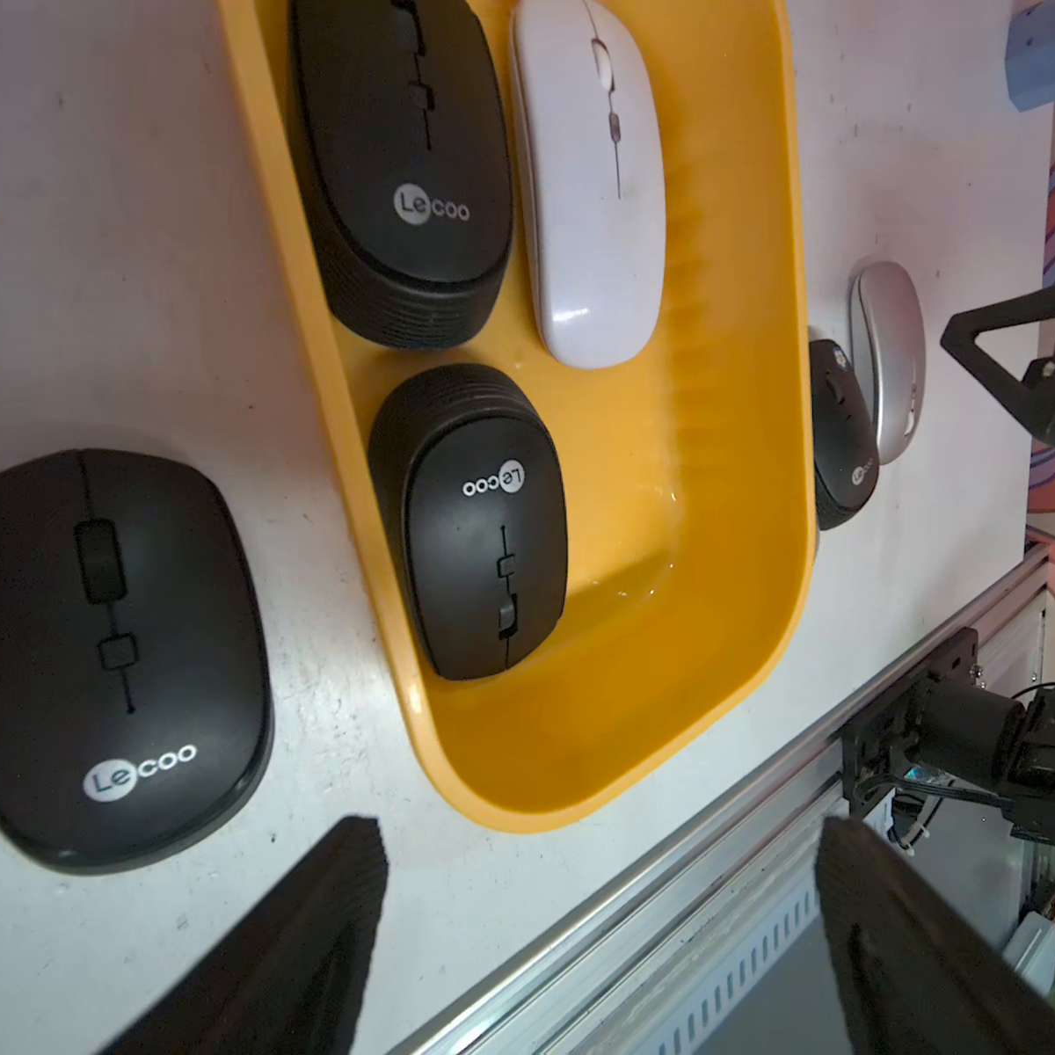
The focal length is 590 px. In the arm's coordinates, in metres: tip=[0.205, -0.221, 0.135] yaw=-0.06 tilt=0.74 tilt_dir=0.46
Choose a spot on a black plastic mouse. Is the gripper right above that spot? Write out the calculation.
Black plastic mouse: at (467, 477)
Going straight down, the gripper lands at: (443, 720)
Offset right in the picture ≈ 0.023 m
Offset up in the picture ≈ 0.051 m
Picture right, in the arm's axes = (cos(yaw), sin(yaw)) = (cos(-0.06), sin(-0.06)) = (0.998, -0.060)
Picture up, in the arm's axes = (-sin(yaw), cos(yaw)) = (0.060, 0.998)
Move = offset right * picture right + offset up * picture up = 0.023 * (0.998, -0.060) + 0.051 * (0.060, 0.998) = (0.026, 0.050) m
Goal = tip + move = (0.205, -0.221) + (0.026, 0.050) = (0.231, -0.171) m
Distance to move = sqrt(0.026^2 + 0.050^2) = 0.056 m
Lined up (within 0.02 m)? 0.056 >= 0.02, so no
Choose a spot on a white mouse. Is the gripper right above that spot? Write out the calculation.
White mouse: at (889, 338)
Going straight down, the gripper lands at: (443, 720)
Offset right in the picture ≈ 0.291 m
Offset up in the picture ≈ 0.114 m
Picture right, in the arm's axes = (cos(yaw), sin(yaw)) = (cos(-0.06), sin(-0.06)) = (0.998, -0.060)
Picture up, in the arm's axes = (-sin(yaw), cos(yaw)) = (0.060, 0.998)
Move = offset right * picture right + offset up * picture up = 0.291 * (0.998, -0.060) + 0.114 * (0.060, 0.998) = (0.297, 0.096) m
Goal = tip + move = (0.205, -0.221) + (0.297, 0.096) = (0.502, -0.125) m
Distance to move = sqrt(0.297^2 + 0.096^2) = 0.312 m
Lined up (within 0.02 m)? 0.312 >= 0.02, so no
